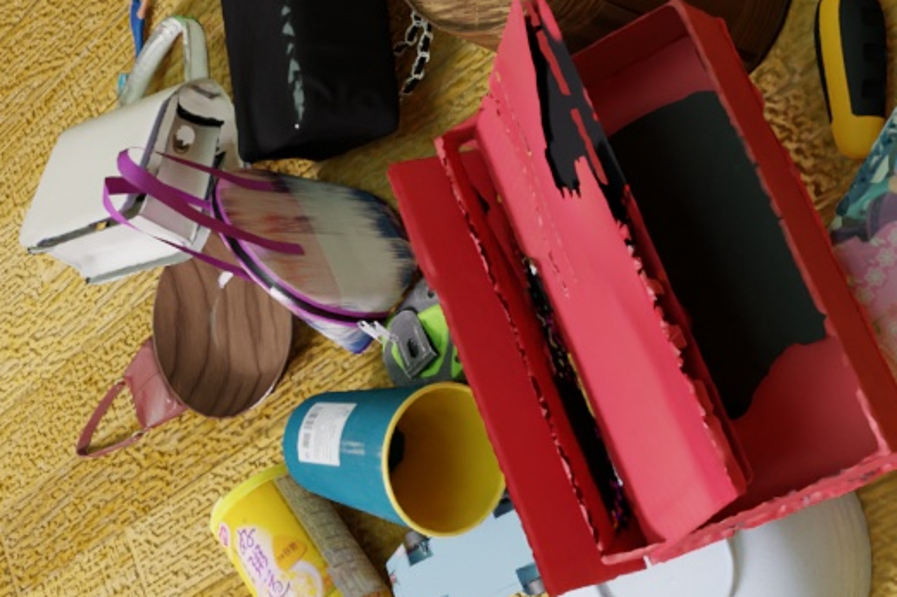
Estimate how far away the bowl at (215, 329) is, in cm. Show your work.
Endpoints: (216, 268), (216, 419)
True size ≈ 9.2 cm
Size in pixels = 419 − 268 = 151 px
Focal length ≈ 1580 px
Depth = focal length × true size ÷ size in pixels = 1580 × 9.2 ÷ 151 = 96.3 cm
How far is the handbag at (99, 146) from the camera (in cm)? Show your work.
Endpoints: (195, 20), (90, 284)
True size ≈ 18.0 cm
Size in pixels = √((195 − 90)² + (284 − 20)²) = 284 px
Depth = focal length × true size ÷ size in pixels = 1580 × 18.0 ÷ 284 = 100.1 cm
